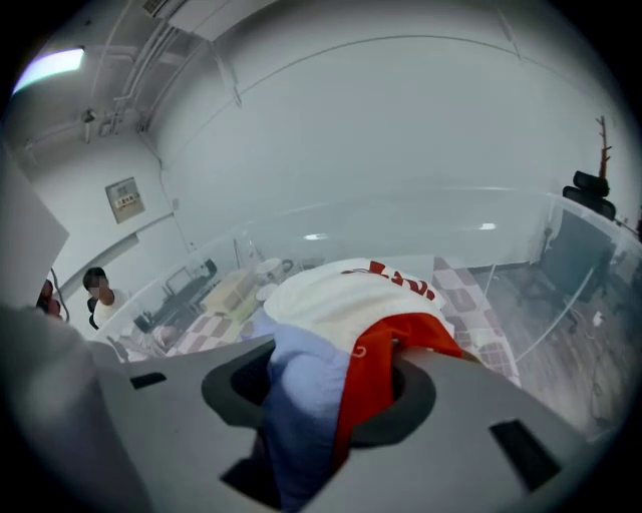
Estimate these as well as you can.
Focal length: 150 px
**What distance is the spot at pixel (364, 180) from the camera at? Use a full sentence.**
From the look of it, the spot at pixel (364, 180) is 106.8 cm from the camera.

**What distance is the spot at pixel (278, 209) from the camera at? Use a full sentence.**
From the look of it, the spot at pixel (278, 209) is 139.3 cm from the camera.

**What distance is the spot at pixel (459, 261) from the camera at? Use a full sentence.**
From the look of it, the spot at pixel (459, 261) is 42.8 cm from the camera.

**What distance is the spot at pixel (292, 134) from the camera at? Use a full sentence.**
From the look of it, the spot at pixel (292, 134) is 99.8 cm from the camera.

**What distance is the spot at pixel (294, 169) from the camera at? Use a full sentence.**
From the look of it, the spot at pixel (294, 169) is 115.2 cm from the camera.

